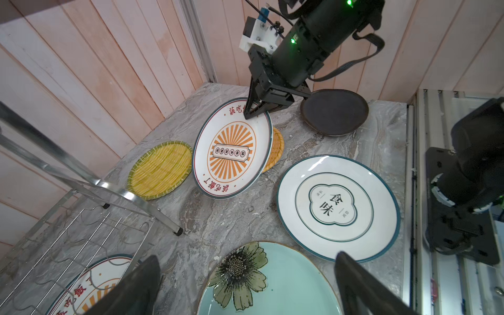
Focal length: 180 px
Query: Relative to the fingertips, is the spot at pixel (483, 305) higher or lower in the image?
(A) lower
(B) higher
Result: A
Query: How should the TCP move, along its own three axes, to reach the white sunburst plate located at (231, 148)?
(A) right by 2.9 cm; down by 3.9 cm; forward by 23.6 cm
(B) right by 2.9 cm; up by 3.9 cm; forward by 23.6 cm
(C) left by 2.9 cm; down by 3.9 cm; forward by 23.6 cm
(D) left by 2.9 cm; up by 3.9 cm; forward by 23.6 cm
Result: C
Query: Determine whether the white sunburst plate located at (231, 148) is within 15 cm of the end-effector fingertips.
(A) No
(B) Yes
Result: A
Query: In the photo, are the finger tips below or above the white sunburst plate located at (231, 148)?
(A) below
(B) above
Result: A
